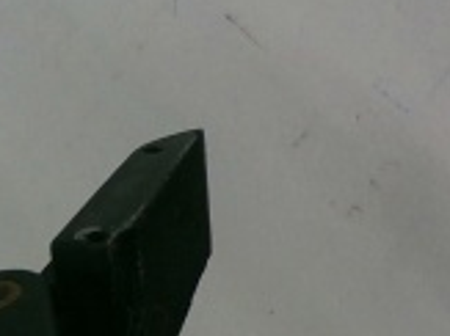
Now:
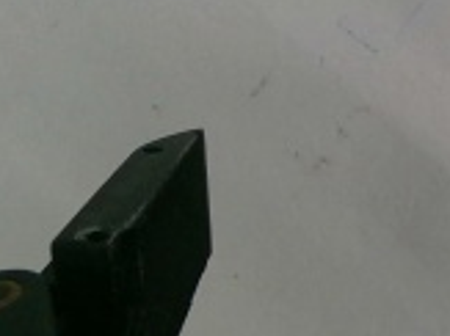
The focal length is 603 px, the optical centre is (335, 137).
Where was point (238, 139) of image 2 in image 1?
[279, 185]
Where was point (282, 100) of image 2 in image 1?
[321, 151]
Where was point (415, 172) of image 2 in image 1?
[439, 222]
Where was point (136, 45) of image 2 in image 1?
[190, 96]
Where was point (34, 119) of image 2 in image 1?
[93, 159]
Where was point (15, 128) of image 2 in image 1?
[75, 166]
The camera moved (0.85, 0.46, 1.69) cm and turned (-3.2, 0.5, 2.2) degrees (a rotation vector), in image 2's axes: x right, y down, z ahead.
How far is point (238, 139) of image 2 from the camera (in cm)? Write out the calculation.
Match in image 1: (279, 185)
Lens distortion: small
With the camera's turn undone = (279, 185) rotated by (3.2, -0.5, -2.2) degrees = (275, 153)
Shift in x = 275 - 238 = 37 px
Pixels from centre = 275 - 335 = -60 px
Depth = (focal length × move right - pixels from centre × move ahead) / shift = (603 × 0.85 - (-60) × 1.69) / 37 = (512.55 - (-101.4)) / 37 = 613.95 / 37 = 16.6 cm
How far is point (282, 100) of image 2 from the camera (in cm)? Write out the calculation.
Match in image 1: (321, 151)
Lens distortion: small
With the camera's turn undone = (321, 151) rotated by (3.2, -0.5, -2.2) degrees = (316, 118)
Shift in x = 316 - 282 = 34 px
Pixels from centre = 316 - 335 = -19 px
Depth = (focal length × move right - pixels from centre × move ahead) / shift = (603 × 0.85 - (-19) × 1.69) / 34 = (512.55 - (-32.11)) / 34 = 544.66 / 34 = 16.0 cm
